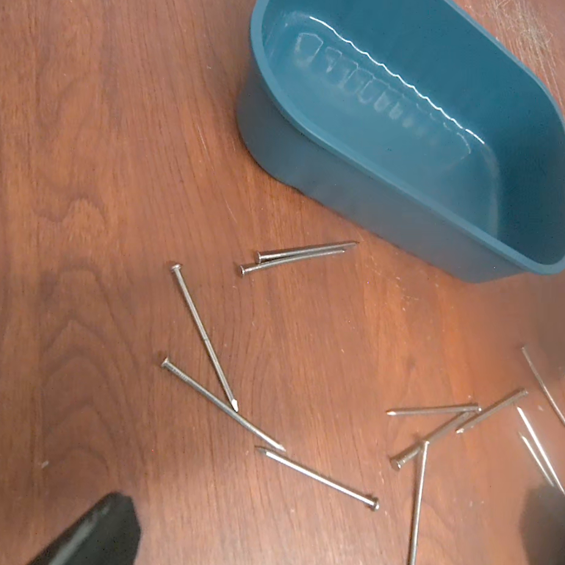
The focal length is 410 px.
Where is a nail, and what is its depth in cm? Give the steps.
Pixel: (174, 267)
Edge pixels: (174, 263), (235, 411)
Apparent size = √((235 - 174)² + (411 - 263)²) = 160 px
Physical size ≈ 7.6 cm
Depth = focal length × physical size / apparent size = 410 × 7.6 / 160 = 19.5 cm
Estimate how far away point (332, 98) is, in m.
0.297
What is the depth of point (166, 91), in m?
0.237
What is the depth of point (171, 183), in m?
0.223
